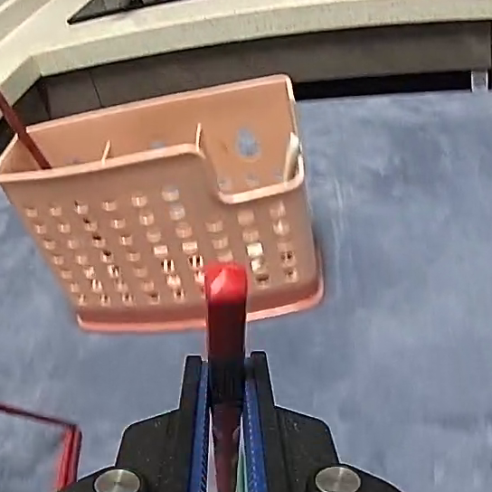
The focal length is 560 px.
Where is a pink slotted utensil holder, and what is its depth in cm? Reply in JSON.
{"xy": [169, 185], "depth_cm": 31.6}
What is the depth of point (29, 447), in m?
0.348
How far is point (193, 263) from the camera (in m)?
0.359
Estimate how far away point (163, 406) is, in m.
0.351
